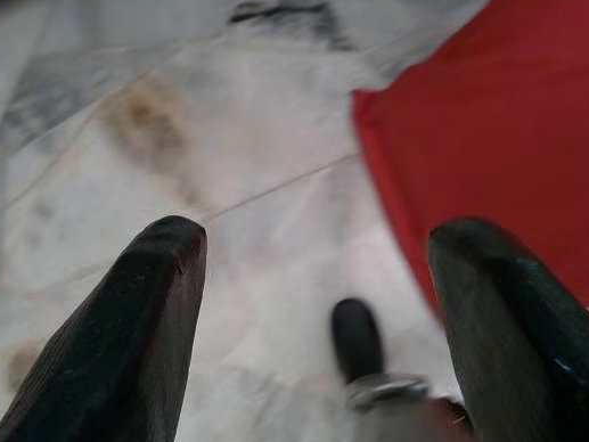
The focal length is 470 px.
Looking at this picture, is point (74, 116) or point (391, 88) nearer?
point (391, 88)

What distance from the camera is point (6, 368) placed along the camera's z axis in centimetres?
70.2

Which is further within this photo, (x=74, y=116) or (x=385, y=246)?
(x=74, y=116)

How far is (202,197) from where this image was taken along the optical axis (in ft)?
2.299

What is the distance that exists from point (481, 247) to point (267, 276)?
609 millimetres

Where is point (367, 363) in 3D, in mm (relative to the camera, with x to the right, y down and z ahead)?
(95, 188, 612)

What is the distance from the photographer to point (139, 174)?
71.5cm

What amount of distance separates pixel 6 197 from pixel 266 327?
1.560 ft

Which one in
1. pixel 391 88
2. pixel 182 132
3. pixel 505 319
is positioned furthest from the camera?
pixel 182 132

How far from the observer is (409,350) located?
2.154ft

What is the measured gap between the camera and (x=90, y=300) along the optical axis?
65mm

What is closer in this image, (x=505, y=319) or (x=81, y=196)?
(x=505, y=319)

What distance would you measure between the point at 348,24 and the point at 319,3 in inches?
2.32

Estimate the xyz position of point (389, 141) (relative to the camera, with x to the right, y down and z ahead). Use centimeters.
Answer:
(12.9, -10.8, 63.4)

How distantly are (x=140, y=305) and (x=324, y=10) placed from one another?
2.485 ft

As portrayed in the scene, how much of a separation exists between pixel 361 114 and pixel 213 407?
0.473m

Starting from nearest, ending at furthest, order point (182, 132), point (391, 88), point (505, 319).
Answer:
1. point (505, 319)
2. point (391, 88)
3. point (182, 132)

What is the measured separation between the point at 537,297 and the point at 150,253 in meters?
0.060

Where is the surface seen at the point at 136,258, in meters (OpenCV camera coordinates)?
(-0.026, 0.006, 0.075)

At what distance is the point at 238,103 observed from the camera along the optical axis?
2.354 ft

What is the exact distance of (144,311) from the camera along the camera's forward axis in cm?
6.3

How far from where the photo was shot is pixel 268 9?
74.5cm

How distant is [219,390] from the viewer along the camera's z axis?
668 millimetres
